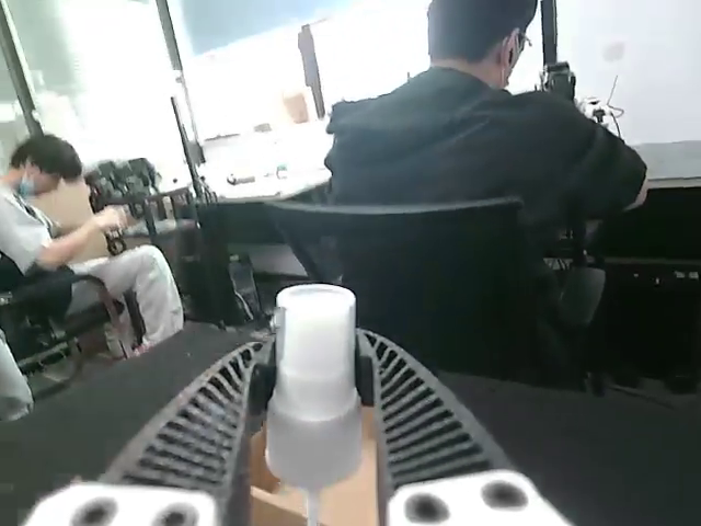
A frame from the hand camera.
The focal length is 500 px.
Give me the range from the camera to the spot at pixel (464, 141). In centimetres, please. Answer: 74.0 centimetres
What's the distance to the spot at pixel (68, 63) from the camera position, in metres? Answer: 2.566 metres
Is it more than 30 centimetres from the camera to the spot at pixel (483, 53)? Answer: yes
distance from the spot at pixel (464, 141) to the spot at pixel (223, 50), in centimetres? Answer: 218.7 centimetres
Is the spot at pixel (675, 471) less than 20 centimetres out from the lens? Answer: no
